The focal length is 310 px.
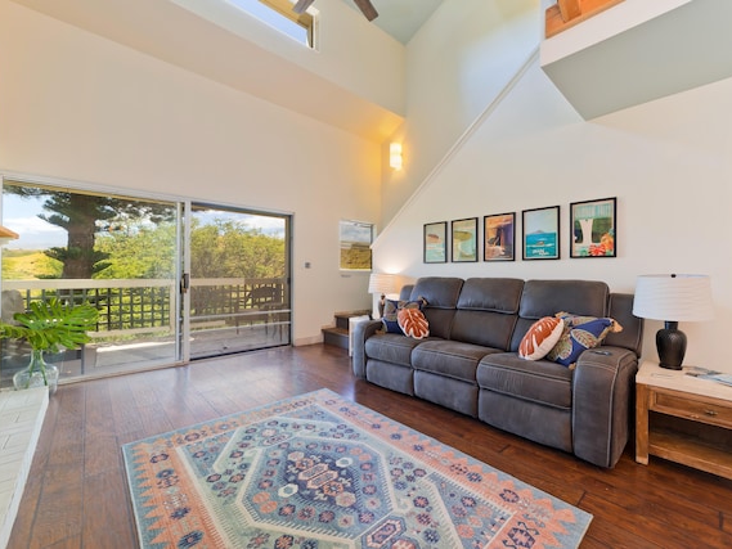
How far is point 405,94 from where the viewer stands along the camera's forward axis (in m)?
5.45

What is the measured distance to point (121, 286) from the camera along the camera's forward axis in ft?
11.8

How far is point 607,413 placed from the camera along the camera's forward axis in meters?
1.69

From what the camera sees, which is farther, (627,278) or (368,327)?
(368,327)

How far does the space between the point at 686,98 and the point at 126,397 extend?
5047 millimetres

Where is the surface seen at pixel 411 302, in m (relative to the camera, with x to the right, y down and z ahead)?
(0.49, 0.30, 3.35)

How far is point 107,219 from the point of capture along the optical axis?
3537mm

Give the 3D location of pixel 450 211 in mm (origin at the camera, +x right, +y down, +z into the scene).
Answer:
(1033, -758, 3737)

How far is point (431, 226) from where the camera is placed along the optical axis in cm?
395

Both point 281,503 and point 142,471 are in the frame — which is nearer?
point 281,503

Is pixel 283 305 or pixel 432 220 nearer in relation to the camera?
pixel 432 220

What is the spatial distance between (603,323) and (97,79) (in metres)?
5.16

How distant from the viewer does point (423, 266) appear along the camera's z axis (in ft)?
13.3

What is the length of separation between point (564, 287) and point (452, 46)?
426 centimetres

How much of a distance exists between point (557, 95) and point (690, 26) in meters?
1.38

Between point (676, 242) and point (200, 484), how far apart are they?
3.45m

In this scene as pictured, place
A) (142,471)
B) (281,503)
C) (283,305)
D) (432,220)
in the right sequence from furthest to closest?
(283,305) > (432,220) > (142,471) > (281,503)

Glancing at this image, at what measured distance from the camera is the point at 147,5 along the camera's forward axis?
319 cm

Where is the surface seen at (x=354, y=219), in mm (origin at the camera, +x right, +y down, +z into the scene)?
(-185, -975, 5557)

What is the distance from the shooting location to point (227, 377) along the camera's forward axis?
3379mm

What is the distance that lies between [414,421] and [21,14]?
5.02m

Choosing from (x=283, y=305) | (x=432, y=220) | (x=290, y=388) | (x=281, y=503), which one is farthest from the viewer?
(x=283, y=305)

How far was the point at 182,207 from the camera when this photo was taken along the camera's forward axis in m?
3.96
